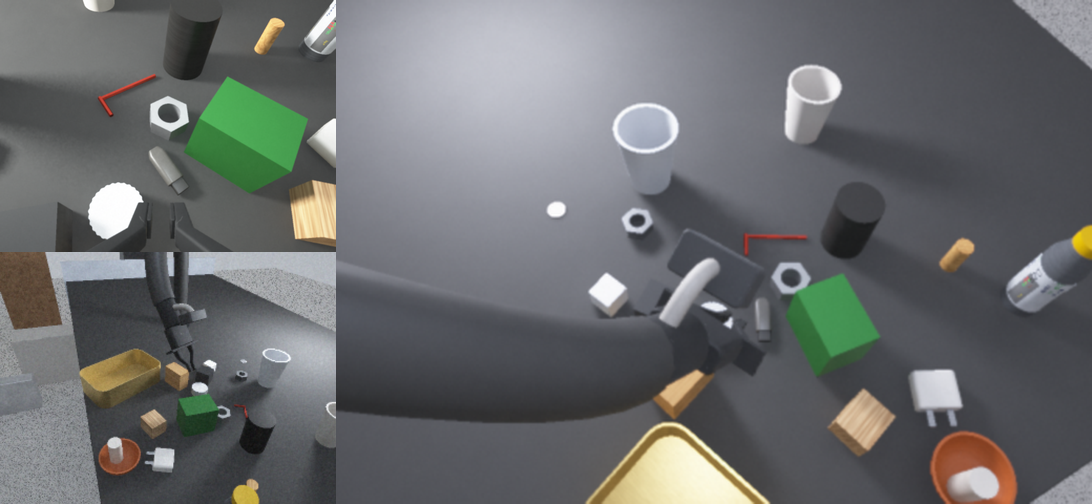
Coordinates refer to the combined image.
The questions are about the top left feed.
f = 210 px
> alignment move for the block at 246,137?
6.5 centimeters to the right, 2.8 centimeters up.
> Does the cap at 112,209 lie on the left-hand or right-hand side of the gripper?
Left.
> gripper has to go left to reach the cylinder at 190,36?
Nope.
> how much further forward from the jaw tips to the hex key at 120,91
14.9 centimeters.
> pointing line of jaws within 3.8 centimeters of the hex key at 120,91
Nope.
